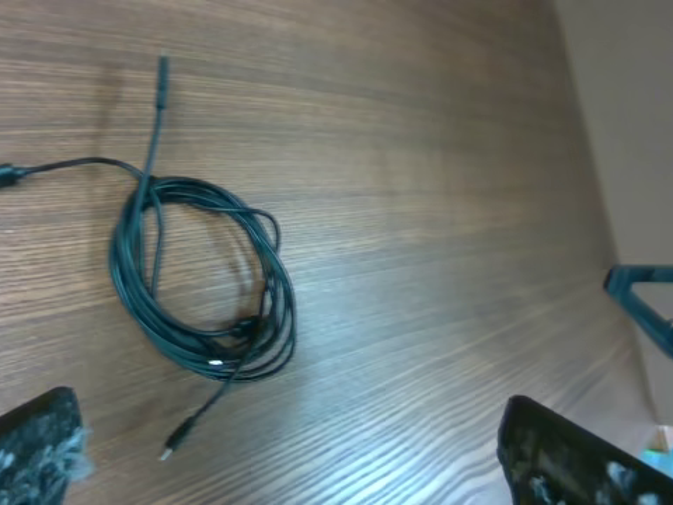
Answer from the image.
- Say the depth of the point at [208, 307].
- 308 mm.
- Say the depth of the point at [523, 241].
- 622 mm.
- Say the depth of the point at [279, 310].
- 339 mm.
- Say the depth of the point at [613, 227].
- 833 mm.
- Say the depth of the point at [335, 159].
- 414 mm.
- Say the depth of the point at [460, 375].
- 485 mm.
